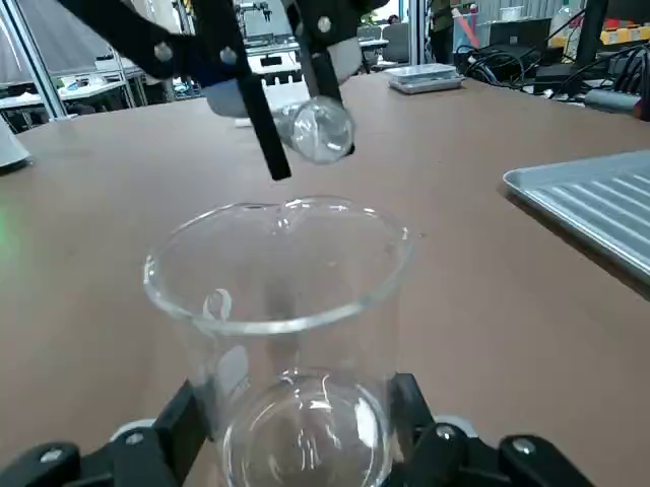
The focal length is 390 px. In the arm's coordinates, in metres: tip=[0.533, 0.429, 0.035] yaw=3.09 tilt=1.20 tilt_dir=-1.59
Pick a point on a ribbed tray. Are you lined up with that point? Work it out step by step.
Ribbed tray: at (599, 195)
Spot straight below the gripper: (306, 390)
Gap right in the image ≈ 0.244 m
Gap up in the image ≈ 0.206 m
Image right, in the arm's axes = (cos(yaw), sin(yaw)) = (cos(3.09), sin(3.09)) = (-0.999, 0.052)
Image up, in the arm's axes = (-sin(yaw), cos(yaw)) = (-0.052, -0.999)
Move = gap right × image right + gap up × image up = 0.244 × (-0.999, 0.052) + 0.206 × (-0.052, -0.999) = (-0.254, -0.193) m
Target = tip + move = (0.533, 0.429) + (-0.254, -0.193) = (0.279, 0.236) m
Distance to move = √((-0.254)² + (-0.193)²) = 0.319 m
Lined up (within 0.02 m)? 0.319 ≥ 0.02, so no
